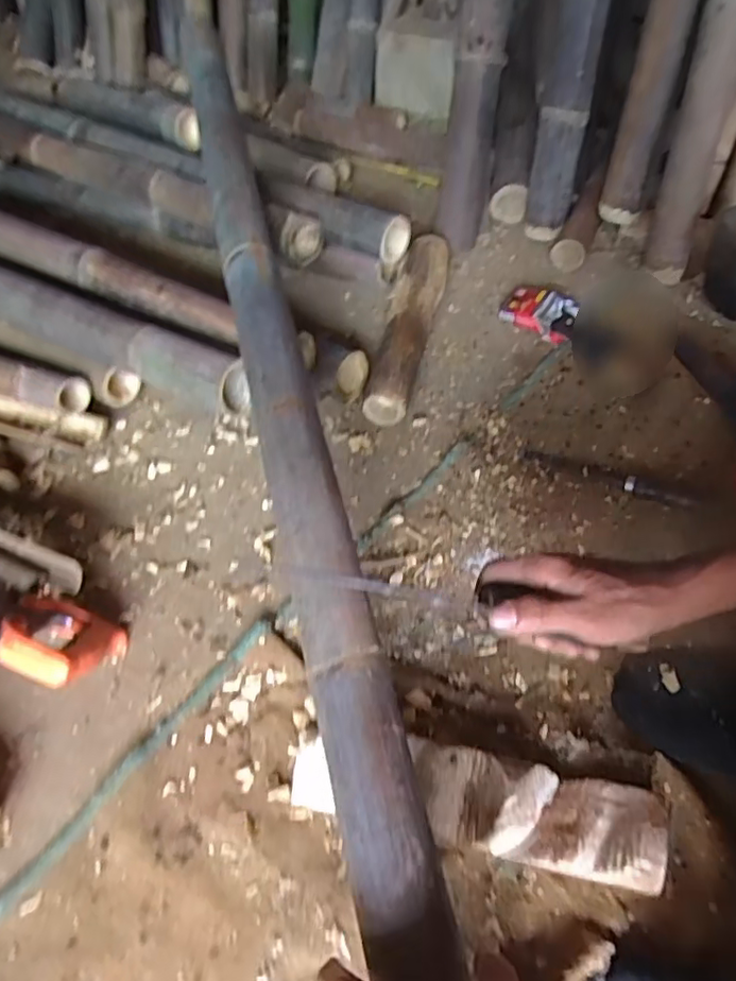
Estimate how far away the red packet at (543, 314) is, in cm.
92.6
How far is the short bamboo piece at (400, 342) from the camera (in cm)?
90.4
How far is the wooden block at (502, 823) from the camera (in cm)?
52.2
